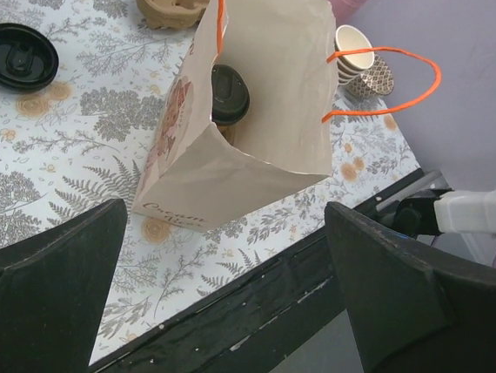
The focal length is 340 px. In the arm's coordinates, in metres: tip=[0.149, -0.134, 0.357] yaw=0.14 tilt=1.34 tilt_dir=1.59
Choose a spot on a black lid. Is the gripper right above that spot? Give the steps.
Black lid: at (18, 57)
Going straight down, the gripper lands at: (102, 281)
Error right in the image ~ -0.154 m
Error up in the image ~ 0.274 m
Image right, in the arm's axes = (cos(yaw), sin(yaw)) = (cos(0.14), sin(0.14)) = (0.990, 0.140)
Image up, in the arm's axes = (-sin(yaw), cos(yaw)) = (-0.140, 0.990)
Move = error right * image right + error up * image up = -0.154 * (0.990, 0.140) + 0.274 * (-0.140, 0.990) = (-0.191, 0.250) m
Target = tip + move = (0.149, -0.134) + (-0.191, 0.250) = (-0.042, 0.116) m
Distance to move = sqrt((-0.191)**2 + 0.250**2) = 0.315 m
Lined up (within 0.02 m)? 0.315 >= 0.02, so no
